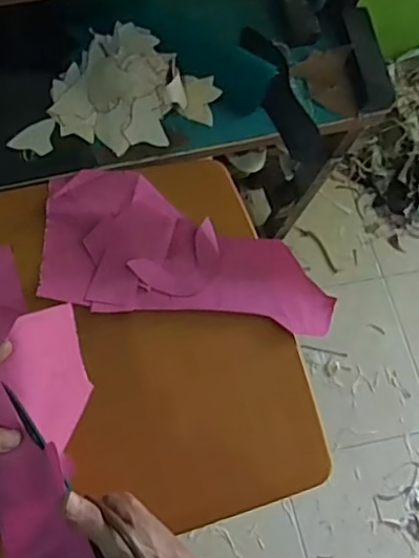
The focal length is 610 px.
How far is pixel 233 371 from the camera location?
2.471 feet

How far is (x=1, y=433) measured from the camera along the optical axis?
0.459 m

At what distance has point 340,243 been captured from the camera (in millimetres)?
1655

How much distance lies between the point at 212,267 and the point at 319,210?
928mm

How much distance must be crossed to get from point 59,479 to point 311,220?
51.28 inches

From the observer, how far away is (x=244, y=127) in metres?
1.040

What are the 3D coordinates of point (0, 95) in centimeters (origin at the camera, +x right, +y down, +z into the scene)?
(-33.4, -29.3, 93.9)

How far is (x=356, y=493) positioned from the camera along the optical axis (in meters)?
1.459

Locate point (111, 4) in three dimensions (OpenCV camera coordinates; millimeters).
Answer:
(-169, -467, 1033)

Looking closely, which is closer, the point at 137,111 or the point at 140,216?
the point at 140,216

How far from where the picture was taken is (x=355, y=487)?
4.802 ft

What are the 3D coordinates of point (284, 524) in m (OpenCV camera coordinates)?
(0.163, 0.557, 1.399)

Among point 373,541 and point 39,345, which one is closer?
point 39,345

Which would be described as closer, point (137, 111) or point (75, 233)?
point (75, 233)

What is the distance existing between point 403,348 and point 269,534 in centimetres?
56.3

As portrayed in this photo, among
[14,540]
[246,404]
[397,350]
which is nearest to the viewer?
[14,540]

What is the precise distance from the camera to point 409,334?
159.9 cm

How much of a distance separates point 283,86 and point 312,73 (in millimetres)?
79

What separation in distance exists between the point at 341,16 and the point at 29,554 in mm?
1004

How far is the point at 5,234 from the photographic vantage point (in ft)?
2.794

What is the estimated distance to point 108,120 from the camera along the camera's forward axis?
0.976 metres

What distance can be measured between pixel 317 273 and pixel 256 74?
72.2cm

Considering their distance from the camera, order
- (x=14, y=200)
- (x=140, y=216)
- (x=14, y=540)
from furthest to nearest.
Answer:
(x=14, y=200), (x=140, y=216), (x=14, y=540)
